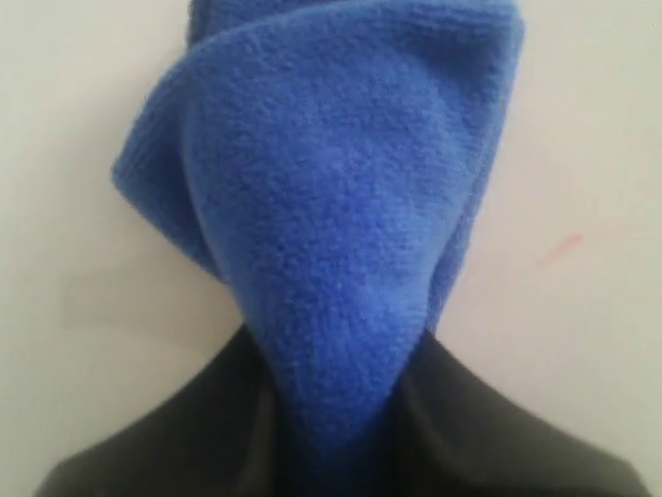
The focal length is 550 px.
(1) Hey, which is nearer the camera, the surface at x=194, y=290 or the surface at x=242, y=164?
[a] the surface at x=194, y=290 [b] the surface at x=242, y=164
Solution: b
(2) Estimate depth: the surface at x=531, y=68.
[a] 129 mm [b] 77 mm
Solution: a
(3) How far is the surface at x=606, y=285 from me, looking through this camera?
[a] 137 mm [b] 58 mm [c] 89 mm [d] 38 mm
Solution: a
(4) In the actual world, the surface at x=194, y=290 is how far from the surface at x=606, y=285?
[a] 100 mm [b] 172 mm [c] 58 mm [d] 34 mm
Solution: a
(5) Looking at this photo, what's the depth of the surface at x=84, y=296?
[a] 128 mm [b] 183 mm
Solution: a
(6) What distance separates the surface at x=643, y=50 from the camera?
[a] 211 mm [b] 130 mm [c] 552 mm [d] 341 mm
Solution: b
